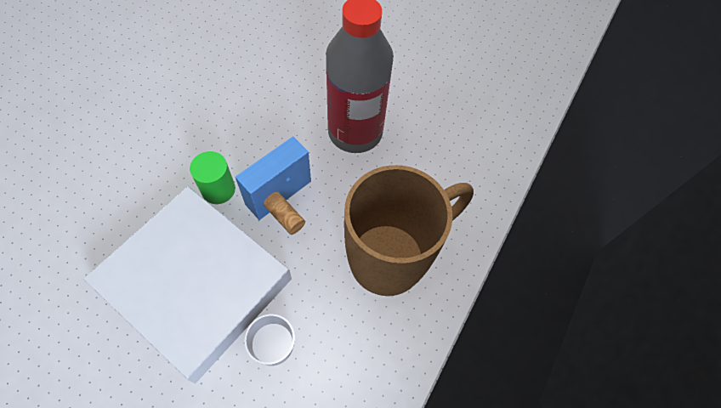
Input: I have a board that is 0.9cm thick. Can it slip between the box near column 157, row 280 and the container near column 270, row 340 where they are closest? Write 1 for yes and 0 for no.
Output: 0
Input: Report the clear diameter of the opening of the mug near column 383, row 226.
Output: 7.1cm
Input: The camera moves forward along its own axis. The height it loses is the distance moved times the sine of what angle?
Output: 63 deg
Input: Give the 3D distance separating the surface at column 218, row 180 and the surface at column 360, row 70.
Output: 15.5cm
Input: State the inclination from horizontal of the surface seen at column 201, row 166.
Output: 0 deg
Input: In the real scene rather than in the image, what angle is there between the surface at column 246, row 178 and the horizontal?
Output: 0 deg
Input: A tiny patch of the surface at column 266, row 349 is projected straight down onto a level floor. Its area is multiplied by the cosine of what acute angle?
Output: 0 deg
